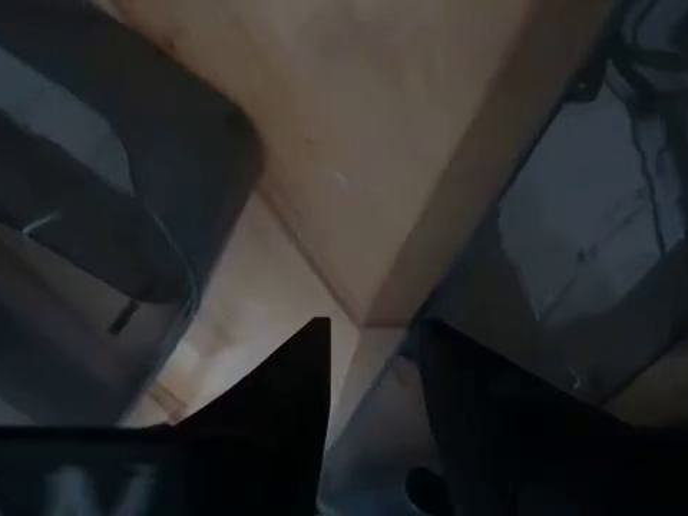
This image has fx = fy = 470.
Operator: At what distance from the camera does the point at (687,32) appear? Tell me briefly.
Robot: The depth is 5.2in.
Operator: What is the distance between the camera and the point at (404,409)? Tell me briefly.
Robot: 9.8in.
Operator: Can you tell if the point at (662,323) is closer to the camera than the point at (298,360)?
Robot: No
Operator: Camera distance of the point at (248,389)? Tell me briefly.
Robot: 2.8in, roughly.
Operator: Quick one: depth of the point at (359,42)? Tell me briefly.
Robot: Depth: 6.2in.
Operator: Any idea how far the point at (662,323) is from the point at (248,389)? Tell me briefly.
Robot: 7.1in
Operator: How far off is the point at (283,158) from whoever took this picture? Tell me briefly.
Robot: It's roughly 7.3in from the lens.
